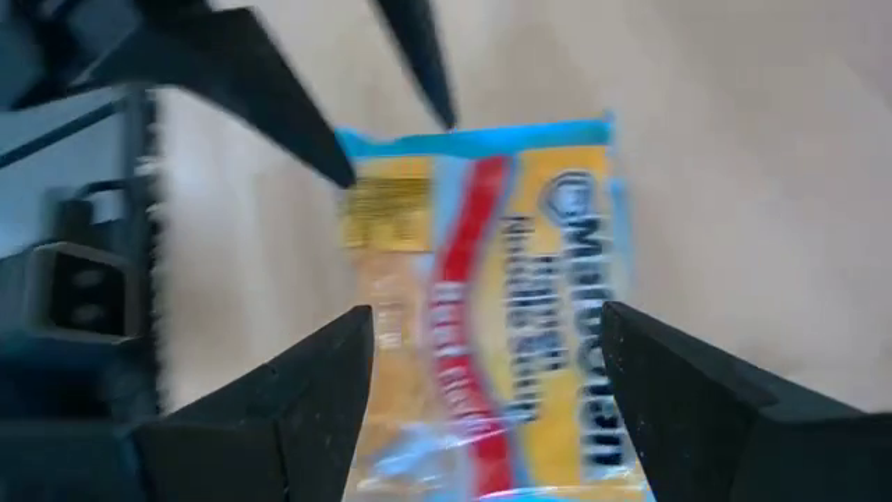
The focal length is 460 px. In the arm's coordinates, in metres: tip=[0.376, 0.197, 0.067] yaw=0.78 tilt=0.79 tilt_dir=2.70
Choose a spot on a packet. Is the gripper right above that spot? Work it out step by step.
Packet: pixel (488, 307)
Going straight down, the gripper lands at: (520, 353)
Error right in the picture ≈ -0.010 m
Error up in the picture ≈ 0.016 m
Picture right, in the arm's axes = (cos(yaw), sin(yaw)) = (cos(0.78), sin(0.78)) = (0.711, 0.703)
Picture up, in the arm's axes = (-sin(yaw), cos(yaw)) = (-0.703, 0.711)
Move = error right * picture right + error up * picture up = -0.010 * (0.711, 0.703) + 0.016 * (-0.703, 0.711) = (-0.018, 0.004) m
Goal = tip + move = (0.376, 0.197) + (-0.018, 0.004) = (0.358, 0.201) m
Distance to move = sqrt((-0.018)^2 + 0.004^2) = 0.018 m
Lined up (within 0.02 m)? 0.018 < 0.02, so yes
